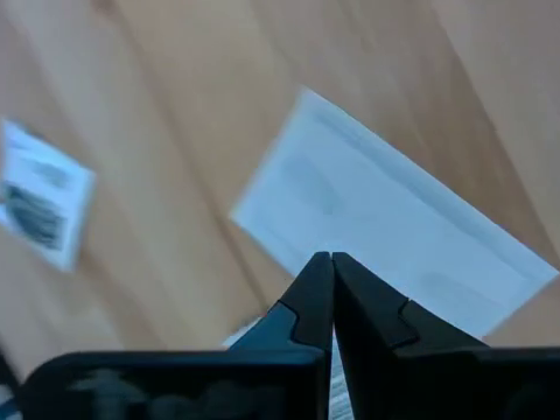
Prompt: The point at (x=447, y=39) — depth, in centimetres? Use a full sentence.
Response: The point at (x=447, y=39) has a depth from the camera of 9.7 cm.

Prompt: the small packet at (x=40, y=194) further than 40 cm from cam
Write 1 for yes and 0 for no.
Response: 0

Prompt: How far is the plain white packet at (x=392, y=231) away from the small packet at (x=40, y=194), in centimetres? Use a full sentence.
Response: distance from the plain white packet at (x=392, y=231) to the small packet at (x=40, y=194) is roughly 15.9 cm

